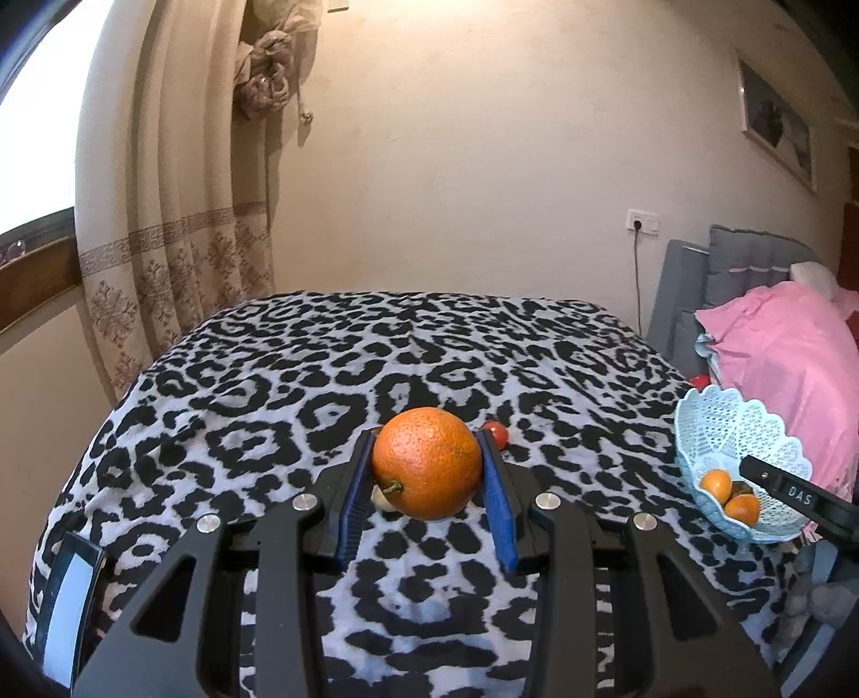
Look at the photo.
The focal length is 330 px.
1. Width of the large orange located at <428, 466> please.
In reality, the large orange located at <428, 466> is 3.4 centimeters wide.
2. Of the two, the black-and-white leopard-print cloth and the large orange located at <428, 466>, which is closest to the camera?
Out of the black-and-white leopard-print cloth and the large orange located at <428, 466>, closest to the camera is the large orange.
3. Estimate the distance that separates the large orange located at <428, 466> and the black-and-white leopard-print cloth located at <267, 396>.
distance from the large orange located at <428, 466> to the black-and-white leopard-print cloth located at <267, 396> is roughly 28.2 centimeters
